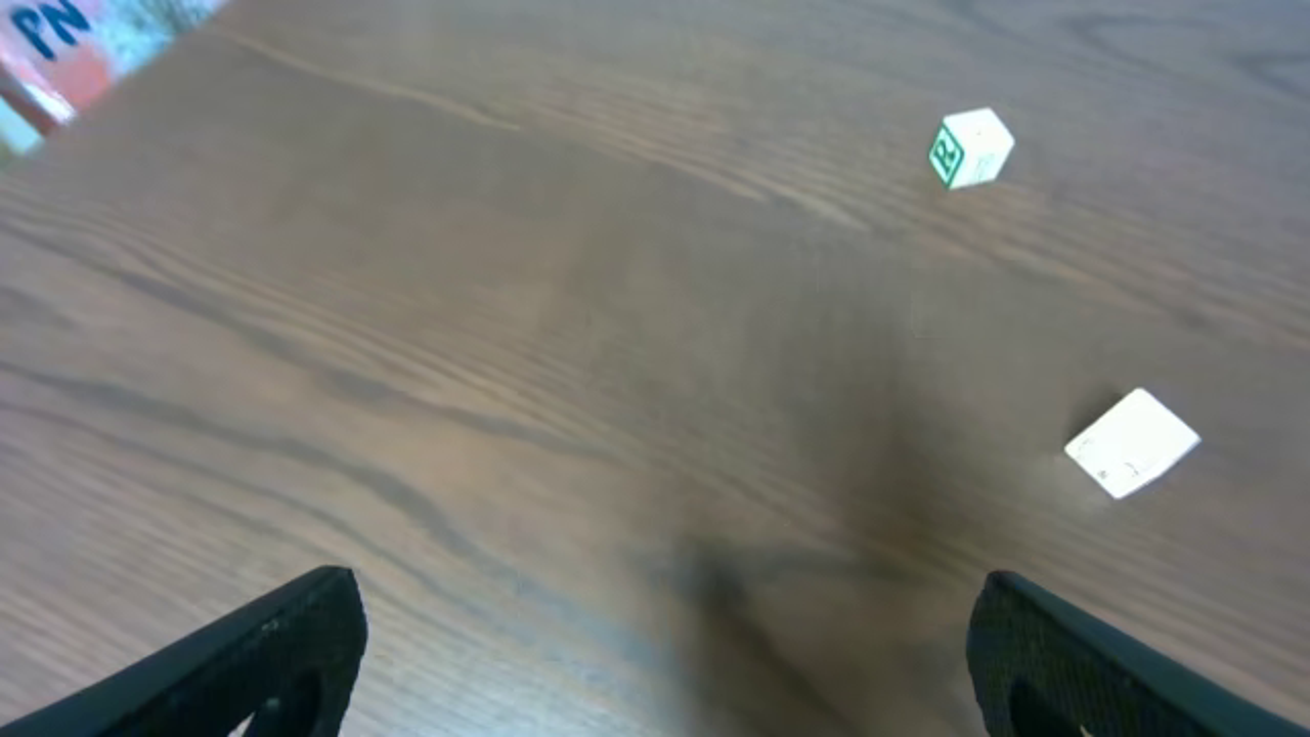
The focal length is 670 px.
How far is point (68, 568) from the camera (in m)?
0.288
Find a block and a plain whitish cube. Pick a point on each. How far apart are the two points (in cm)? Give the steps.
Block: pixel (1139, 439), depth ≈ 28.0 cm
Plain whitish cube: pixel (975, 142), depth ≈ 37.1 cm
Difference across the image ≈ 16.0 cm
Depth difference = 37.1 − 28.0 = 9.1 cm
Total distance = √(difference across the image² + depth difference²) = √(16.0² + 9.1²) = 18.4 cm
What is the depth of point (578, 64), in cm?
46.1
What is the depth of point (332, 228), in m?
0.386
